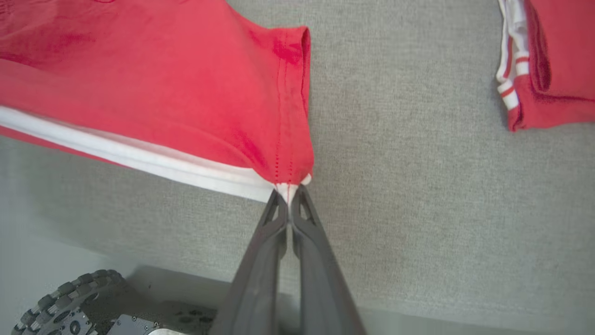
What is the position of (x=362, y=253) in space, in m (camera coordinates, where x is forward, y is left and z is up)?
(0.170, -0.048, -0.052)

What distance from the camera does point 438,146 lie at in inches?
6.49

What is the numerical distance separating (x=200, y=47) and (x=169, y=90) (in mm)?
42

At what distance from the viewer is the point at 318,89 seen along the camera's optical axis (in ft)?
0.58

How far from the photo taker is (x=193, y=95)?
0.571ft

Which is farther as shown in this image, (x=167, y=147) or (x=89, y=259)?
(x=89, y=259)

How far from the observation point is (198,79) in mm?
175

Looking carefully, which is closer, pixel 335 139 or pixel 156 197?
pixel 335 139

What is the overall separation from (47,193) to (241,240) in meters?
0.21

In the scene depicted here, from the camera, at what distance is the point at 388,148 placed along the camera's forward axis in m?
0.17

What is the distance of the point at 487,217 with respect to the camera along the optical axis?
0.16 meters

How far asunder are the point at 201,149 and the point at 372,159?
0.13 meters

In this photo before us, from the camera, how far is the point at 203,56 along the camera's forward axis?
17.5cm

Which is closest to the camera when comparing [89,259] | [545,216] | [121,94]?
[545,216]

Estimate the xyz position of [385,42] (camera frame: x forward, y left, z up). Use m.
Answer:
(0.174, -0.068, 0.112)

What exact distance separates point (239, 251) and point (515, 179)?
21.4cm

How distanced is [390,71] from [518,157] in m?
0.11

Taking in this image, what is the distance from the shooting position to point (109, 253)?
0.20m

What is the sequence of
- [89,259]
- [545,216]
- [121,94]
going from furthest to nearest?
[89,259]
[121,94]
[545,216]

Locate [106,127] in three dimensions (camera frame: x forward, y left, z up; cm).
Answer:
(17.7, 15.5, 4.6)

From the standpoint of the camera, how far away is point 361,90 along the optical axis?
0.17 m

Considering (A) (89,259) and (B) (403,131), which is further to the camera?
(A) (89,259)

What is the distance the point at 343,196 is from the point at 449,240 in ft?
0.27
